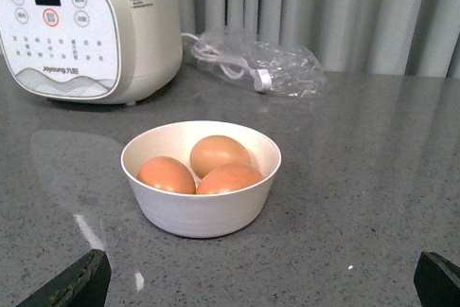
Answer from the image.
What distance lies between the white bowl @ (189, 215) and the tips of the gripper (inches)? Distance is 6.1 in.
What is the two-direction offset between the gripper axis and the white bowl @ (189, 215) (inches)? It's 1.3 in left and 3.1 in down in the gripper's frame.
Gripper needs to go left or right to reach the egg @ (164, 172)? Left.
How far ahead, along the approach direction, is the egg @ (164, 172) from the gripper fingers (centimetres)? Looks like 16.0 cm.
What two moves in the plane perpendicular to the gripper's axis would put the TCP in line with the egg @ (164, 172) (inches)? To line the gripper up with the egg @ (164, 172) in its own frame, it should move 2.1 in left and 2.5 in down.
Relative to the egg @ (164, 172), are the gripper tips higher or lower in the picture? In the picture, the gripper tips appear lower than the egg @ (164, 172).
